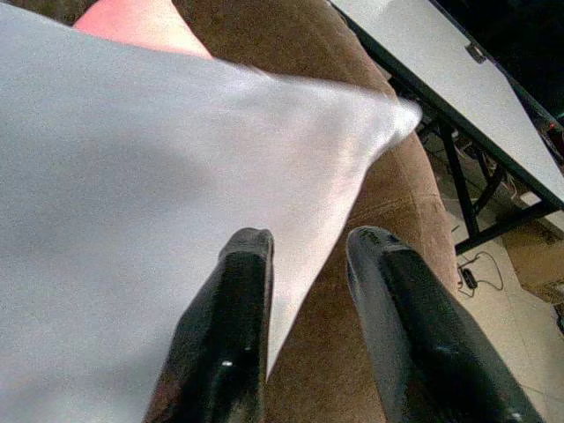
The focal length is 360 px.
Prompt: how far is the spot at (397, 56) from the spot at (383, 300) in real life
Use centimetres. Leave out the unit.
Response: 63.5

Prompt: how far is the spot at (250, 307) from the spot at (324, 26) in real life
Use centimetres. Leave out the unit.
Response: 47.0

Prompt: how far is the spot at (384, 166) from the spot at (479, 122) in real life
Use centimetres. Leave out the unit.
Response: 41.7

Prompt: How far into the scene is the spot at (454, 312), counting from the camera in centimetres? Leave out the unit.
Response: 6.2

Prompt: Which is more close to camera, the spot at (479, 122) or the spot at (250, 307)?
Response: spot at (250, 307)

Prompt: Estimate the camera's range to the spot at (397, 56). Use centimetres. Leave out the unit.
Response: 61.2

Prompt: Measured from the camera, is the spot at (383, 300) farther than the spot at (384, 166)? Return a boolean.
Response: false

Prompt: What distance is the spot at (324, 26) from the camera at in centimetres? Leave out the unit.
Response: 45.6

